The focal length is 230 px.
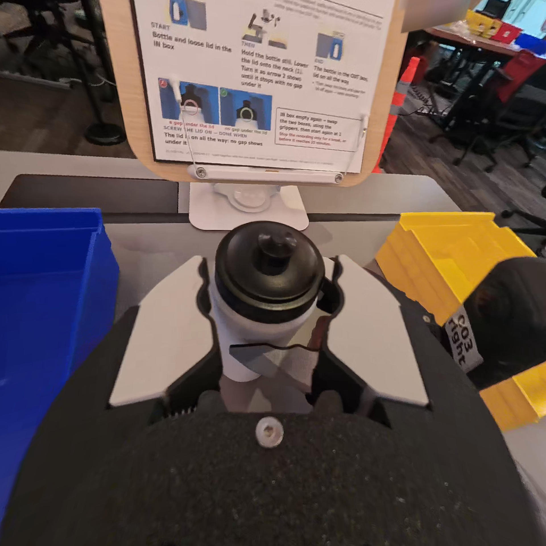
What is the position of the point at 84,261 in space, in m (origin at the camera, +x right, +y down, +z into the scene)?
(-0.251, -0.016, 0.305)

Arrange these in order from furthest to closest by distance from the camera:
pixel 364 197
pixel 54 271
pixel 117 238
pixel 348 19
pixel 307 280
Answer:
pixel 364 197 > pixel 117 238 > pixel 54 271 > pixel 348 19 > pixel 307 280

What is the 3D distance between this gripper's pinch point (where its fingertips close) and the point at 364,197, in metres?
0.492

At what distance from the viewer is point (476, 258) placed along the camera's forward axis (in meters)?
0.438

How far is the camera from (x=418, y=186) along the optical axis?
62.3cm

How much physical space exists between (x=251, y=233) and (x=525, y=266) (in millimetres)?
140

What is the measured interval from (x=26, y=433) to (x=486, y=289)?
396 mm

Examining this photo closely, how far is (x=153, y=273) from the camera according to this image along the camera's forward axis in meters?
0.338

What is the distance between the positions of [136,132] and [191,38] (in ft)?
0.365

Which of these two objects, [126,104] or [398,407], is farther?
[126,104]

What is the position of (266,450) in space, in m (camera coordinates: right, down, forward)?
(-0.001, 0.036, 0.046)

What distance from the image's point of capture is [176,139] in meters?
0.266

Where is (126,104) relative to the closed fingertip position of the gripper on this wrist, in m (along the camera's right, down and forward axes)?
(-0.155, -0.170, 0.101)

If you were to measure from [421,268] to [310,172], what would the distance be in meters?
0.212

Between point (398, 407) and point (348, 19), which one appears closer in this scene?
point (398, 407)

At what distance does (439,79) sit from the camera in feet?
12.653

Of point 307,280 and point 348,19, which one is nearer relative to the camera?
point 307,280

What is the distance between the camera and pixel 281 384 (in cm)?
28.8

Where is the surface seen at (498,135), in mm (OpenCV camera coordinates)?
(2501, -1525, 2536)

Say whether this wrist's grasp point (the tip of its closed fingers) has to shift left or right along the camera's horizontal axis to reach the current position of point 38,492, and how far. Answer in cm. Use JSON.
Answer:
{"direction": "left", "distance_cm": 4.4}

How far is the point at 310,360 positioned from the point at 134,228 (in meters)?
0.364

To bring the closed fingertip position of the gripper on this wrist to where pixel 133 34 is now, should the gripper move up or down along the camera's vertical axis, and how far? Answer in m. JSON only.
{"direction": "up", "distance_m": 0.223}

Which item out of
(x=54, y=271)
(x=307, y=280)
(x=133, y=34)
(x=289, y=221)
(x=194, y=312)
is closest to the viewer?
(x=194, y=312)

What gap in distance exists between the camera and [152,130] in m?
0.256

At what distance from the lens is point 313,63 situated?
0.902 ft

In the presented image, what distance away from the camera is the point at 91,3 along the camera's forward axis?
1520mm

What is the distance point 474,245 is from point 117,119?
2261 mm
